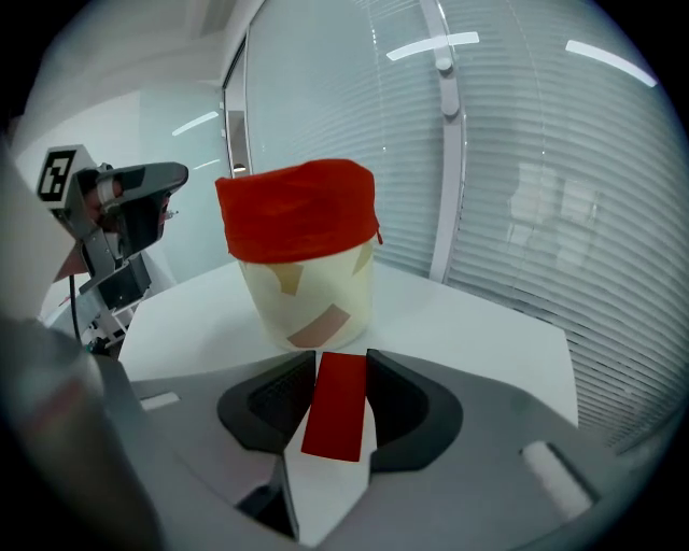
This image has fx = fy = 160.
So how far is point 201,266 from point 472,245?
A: 75 cm
B: 206 cm
C: 124 cm
D: 341 cm
B
How far away does point 382,131 sit from the point where this was shot?
A: 31 cm
B: 21 cm
C: 15 cm
D: 10 cm
A
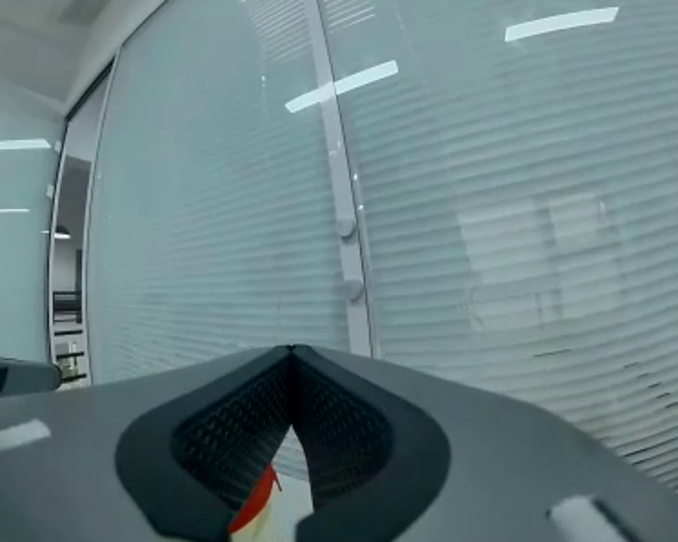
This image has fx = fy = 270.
So how far is point 506,199 from point 97,202?
A: 184 cm
B: 128 cm
B
How far away does point 97,202 sit from the point where this was shot?
A: 81 cm
B: 144 cm
C: 459 cm
D: 257 cm
A
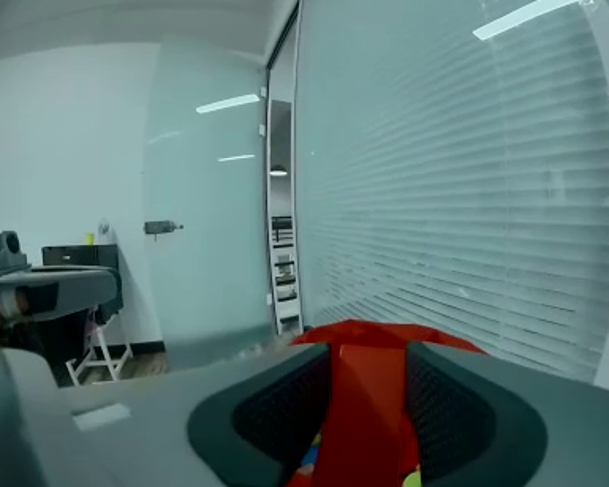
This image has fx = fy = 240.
So how far is point 181,52 from point 506,343?
A: 397 cm
B: 234 cm
B
How far away does point 506,343 sit from the point where this was shot?
A: 16 cm
B: 26 cm
B
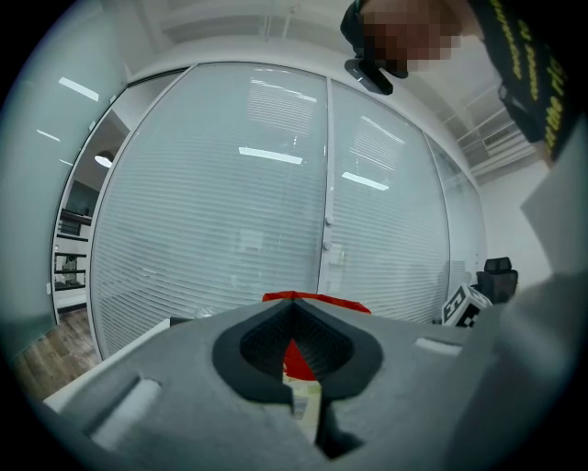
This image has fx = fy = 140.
So how far is point 182,192 from point 248,199?
A: 26 cm
B: 17 cm
C: 11 cm
A
How far away does point 178,305 sit from the point where this was shot?
A: 14 cm
B: 8 cm
C: 37 cm
D: 22 cm
C
